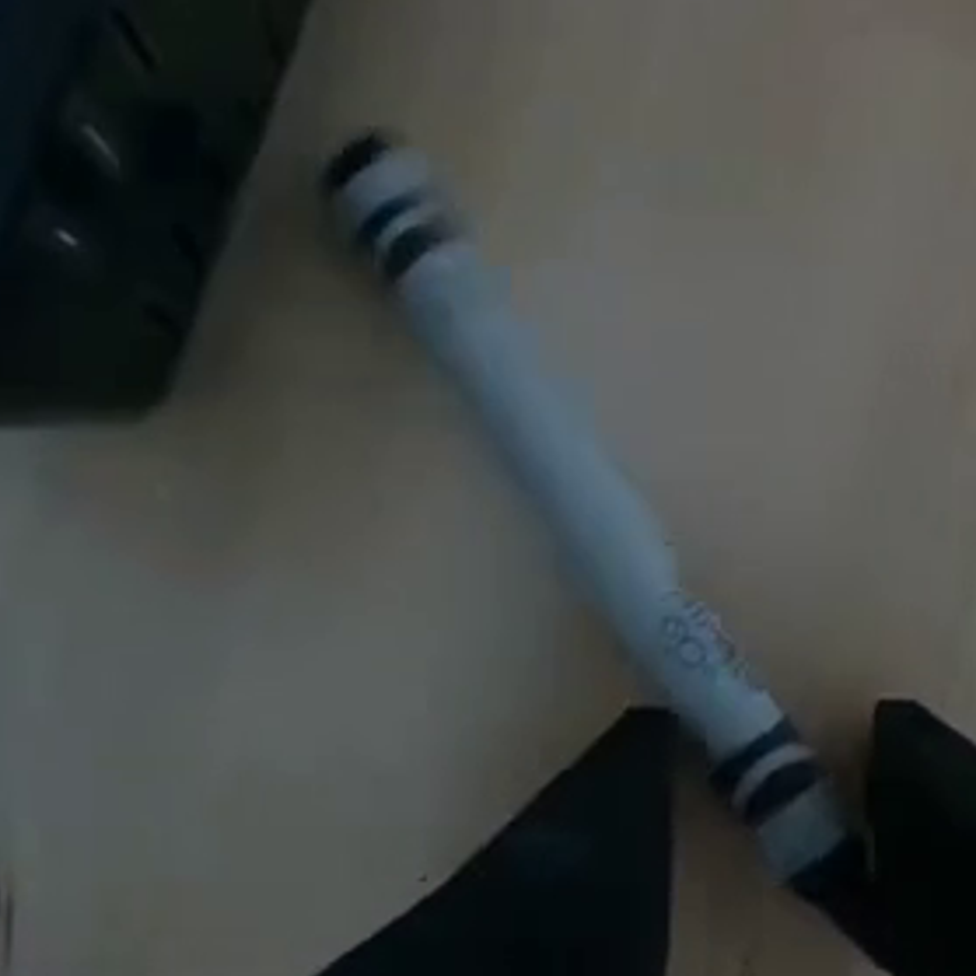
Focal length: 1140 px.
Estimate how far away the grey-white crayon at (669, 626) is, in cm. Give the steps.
True size: about 8.1 cm
Endpoints: (354, 148), (855, 907)
Size in the image = sqrt((855 - 354)^2 + (907 - 148)^2) = 909 px
Depth = focal length * true size / size in the image = 1140 * 8.1 / 909 = 10.2 cm
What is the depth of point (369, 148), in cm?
10.3
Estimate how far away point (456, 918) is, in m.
0.07
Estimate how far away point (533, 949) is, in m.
0.06
